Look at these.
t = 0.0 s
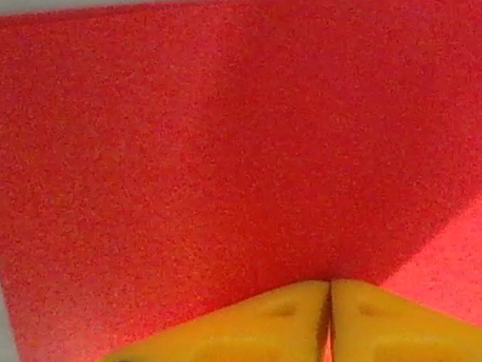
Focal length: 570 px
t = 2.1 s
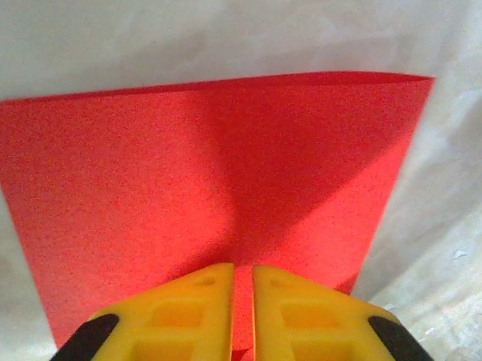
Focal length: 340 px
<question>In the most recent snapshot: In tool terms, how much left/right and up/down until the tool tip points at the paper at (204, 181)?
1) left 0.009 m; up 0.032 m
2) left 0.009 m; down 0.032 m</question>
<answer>1) left 0.009 m; up 0.032 m</answer>
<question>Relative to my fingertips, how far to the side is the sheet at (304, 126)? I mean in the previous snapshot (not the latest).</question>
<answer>left 0.003 m</answer>
